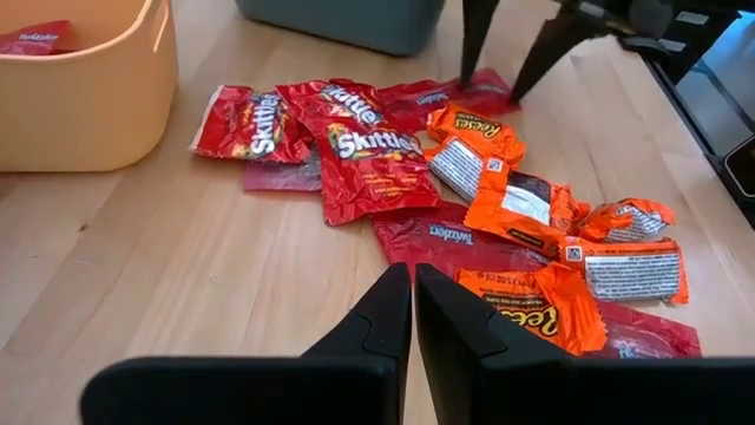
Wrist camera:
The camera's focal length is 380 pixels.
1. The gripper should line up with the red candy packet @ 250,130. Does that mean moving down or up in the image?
up
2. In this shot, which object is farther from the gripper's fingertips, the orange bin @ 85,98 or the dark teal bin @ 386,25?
dark teal bin
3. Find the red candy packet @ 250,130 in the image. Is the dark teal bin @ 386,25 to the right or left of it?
right
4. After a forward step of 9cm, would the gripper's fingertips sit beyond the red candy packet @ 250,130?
No.
